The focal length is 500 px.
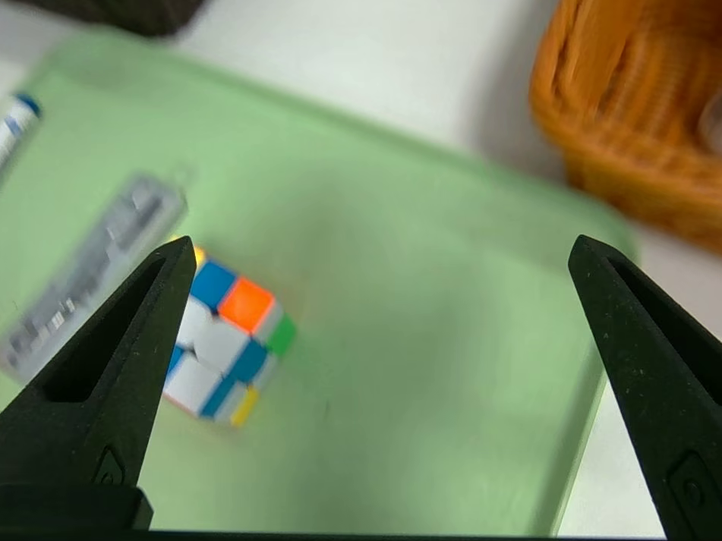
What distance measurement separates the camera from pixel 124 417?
0.269 feet

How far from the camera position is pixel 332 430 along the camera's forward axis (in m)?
0.23

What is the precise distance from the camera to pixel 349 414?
235 mm

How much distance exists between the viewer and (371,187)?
11.29 inches

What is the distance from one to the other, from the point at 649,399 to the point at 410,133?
23.6cm

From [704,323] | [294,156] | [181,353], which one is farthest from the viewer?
[294,156]

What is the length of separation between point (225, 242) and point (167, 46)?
16.7 centimetres

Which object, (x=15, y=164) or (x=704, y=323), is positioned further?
(x=15, y=164)

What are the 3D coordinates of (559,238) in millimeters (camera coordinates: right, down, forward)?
(105, -17, 268)

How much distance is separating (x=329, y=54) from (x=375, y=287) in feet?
0.57

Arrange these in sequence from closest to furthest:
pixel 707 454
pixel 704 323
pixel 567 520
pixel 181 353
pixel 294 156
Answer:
pixel 707 454 < pixel 181 353 < pixel 567 520 < pixel 704 323 < pixel 294 156

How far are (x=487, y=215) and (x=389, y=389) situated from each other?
0.11m

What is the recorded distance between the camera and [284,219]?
0.28 meters

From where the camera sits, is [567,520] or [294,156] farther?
[294,156]

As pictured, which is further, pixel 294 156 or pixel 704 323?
pixel 294 156

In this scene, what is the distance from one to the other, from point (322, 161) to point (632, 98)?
184mm

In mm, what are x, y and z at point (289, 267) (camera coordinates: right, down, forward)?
(-39, -2, 268)

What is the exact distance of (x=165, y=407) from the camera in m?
0.24

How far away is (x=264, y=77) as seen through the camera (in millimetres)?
327

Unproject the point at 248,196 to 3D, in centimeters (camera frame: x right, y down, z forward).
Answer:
(-6.6, -4.4, 28.8)

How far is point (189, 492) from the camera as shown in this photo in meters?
0.22

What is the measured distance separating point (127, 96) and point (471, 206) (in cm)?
23.6

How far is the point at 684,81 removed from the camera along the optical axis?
296 millimetres
